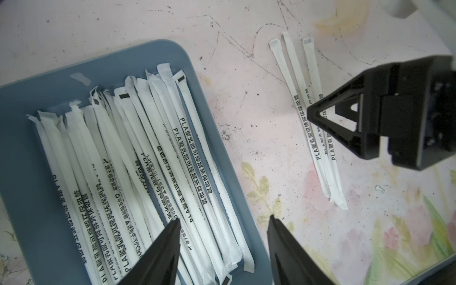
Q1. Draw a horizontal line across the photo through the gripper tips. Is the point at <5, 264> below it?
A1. yes

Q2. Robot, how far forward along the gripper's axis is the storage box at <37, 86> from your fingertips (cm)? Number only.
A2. 8.9

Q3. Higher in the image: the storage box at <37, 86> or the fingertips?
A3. the storage box at <37, 86>

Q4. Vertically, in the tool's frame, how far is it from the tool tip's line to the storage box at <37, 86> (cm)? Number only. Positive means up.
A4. 6.3

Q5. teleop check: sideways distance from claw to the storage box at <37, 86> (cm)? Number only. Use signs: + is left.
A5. 17.4

